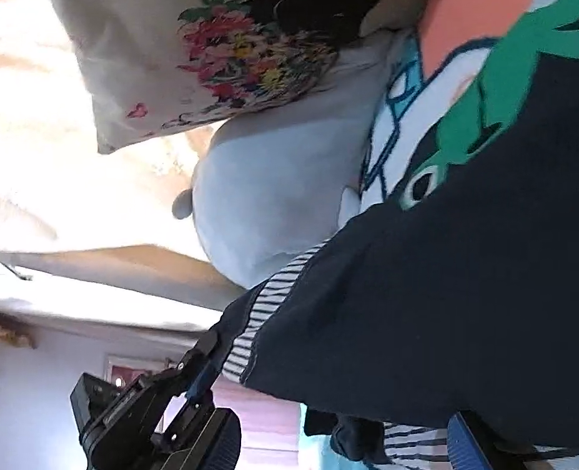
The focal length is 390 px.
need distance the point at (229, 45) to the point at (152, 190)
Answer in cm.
36 centimetres
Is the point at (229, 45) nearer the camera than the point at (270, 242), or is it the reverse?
The point at (229, 45)
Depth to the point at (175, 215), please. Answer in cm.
57 centimetres
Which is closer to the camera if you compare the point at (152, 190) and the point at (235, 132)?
The point at (235, 132)
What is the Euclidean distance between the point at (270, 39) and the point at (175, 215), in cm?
36 centimetres
